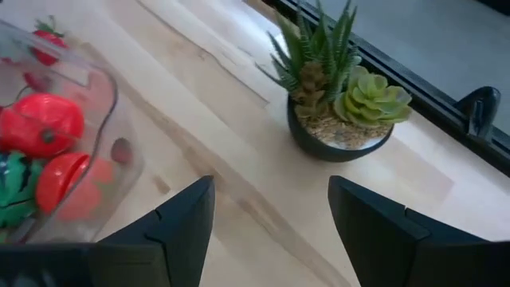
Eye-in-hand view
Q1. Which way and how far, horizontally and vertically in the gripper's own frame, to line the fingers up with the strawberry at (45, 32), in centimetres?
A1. It's 25 centimetres to the left and 7 centimetres up.

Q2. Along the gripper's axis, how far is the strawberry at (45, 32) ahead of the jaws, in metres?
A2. Close to 0.22 metres.

